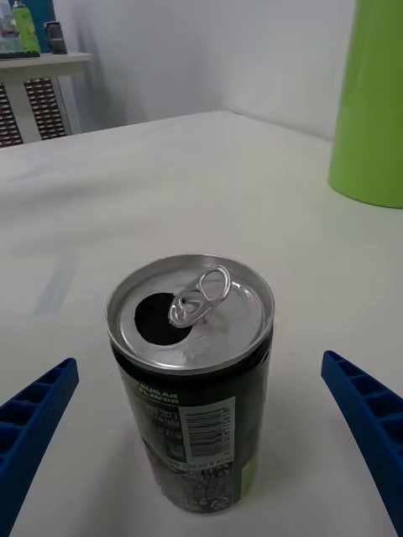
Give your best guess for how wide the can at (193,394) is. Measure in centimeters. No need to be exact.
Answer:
About 5 centimeters.
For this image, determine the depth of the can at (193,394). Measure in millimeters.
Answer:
That's 89 millimeters.
